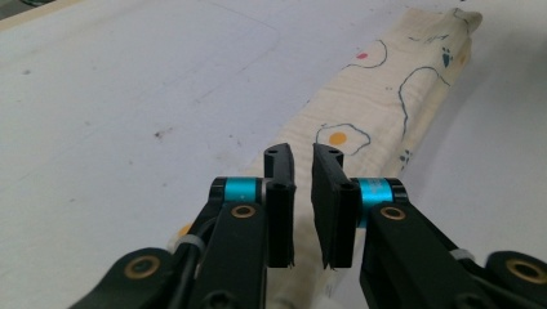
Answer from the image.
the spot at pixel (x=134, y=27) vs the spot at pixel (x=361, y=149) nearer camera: spot at pixel (x=361, y=149)
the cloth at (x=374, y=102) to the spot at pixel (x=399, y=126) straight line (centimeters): 2.8
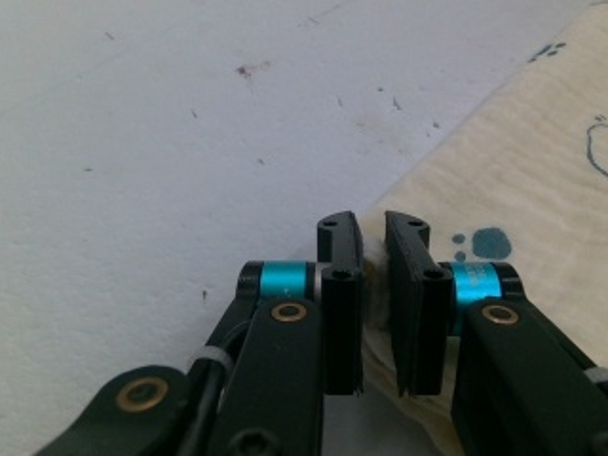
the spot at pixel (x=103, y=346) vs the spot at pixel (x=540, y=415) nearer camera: spot at pixel (x=540, y=415)
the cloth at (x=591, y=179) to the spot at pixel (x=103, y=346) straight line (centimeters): 14.6
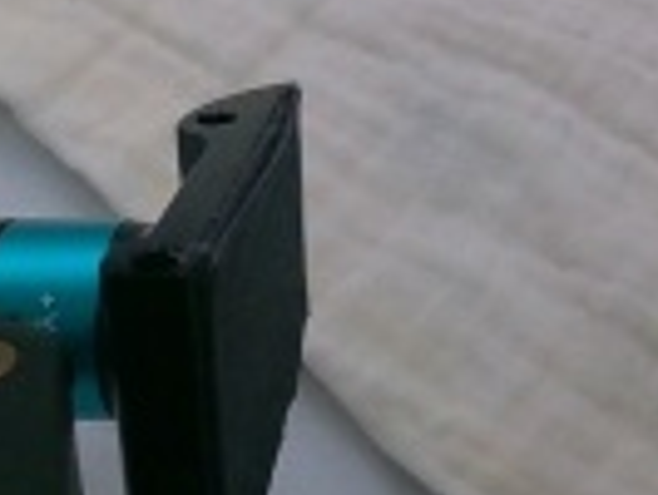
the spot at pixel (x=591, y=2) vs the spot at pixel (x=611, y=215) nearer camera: spot at pixel (x=611, y=215)
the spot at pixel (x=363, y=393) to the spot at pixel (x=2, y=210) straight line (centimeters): 6.0
